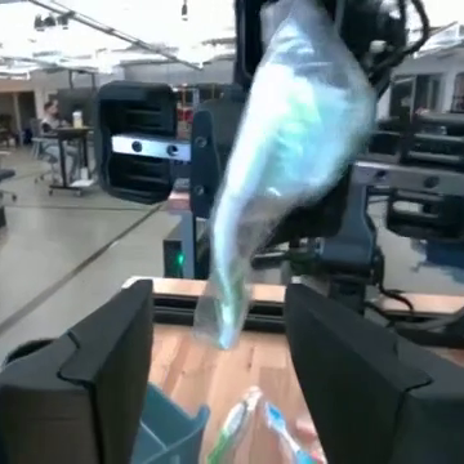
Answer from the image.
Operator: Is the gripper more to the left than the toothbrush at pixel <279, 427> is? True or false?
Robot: true
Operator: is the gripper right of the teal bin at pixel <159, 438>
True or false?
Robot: true
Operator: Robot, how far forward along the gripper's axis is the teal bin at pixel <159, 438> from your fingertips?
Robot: It's 23.4 centimeters.
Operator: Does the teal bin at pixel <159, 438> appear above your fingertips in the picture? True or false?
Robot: False.
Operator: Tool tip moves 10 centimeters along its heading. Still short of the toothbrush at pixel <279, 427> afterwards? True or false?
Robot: true
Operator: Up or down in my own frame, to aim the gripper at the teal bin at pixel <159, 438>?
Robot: The gripper should go down.
